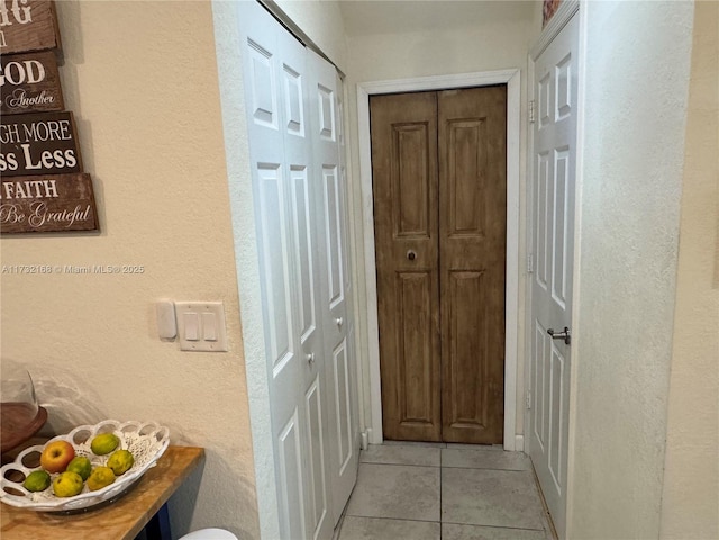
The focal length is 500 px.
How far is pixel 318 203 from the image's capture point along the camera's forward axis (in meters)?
1.93

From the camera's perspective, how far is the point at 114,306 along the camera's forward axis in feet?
4.04

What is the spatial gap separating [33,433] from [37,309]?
0.31 metres

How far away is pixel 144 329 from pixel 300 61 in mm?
1065

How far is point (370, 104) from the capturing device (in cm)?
256

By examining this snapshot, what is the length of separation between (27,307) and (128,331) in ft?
0.94

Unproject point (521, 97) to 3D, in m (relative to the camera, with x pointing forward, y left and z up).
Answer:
(2.41, -0.79, 0.84)

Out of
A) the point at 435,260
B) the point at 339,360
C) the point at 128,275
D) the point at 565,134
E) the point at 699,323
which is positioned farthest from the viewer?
the point at 435,260

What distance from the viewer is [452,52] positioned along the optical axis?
243 cm

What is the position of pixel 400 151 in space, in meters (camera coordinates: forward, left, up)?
(2.57, -0.21, 0.61)

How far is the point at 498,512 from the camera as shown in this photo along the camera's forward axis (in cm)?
226

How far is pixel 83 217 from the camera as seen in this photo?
118 centimetres

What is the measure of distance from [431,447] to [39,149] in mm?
2399

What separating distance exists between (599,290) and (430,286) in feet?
4.08

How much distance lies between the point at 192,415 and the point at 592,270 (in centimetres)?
124

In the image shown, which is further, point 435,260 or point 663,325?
point 435,260

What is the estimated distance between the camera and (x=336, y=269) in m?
2.19

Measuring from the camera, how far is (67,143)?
1147 mm

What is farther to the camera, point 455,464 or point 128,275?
point 455,464

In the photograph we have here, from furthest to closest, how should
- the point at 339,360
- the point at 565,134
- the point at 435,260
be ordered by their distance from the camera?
the point at 435,260
the point at 339,360
the point at 565,134

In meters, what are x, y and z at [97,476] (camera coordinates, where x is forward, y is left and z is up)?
(0.99, 0.53, -0.41)

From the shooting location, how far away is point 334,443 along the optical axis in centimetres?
210
